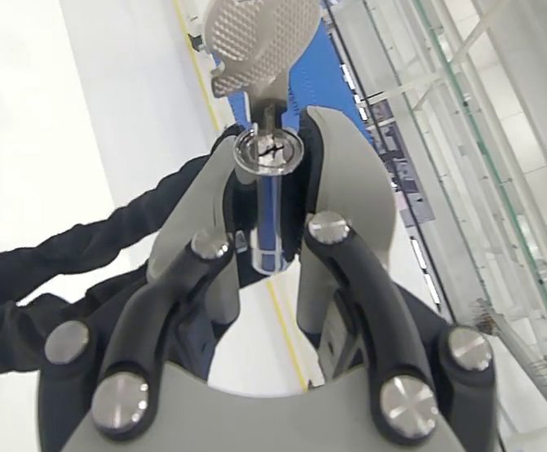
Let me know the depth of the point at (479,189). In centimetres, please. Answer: 490.3 cm
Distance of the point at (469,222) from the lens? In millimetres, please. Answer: 5000 mm
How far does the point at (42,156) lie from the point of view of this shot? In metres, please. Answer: 0.405 m
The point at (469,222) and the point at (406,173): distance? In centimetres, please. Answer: 98.3 cm
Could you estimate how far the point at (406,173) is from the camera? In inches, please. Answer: 192.6 in
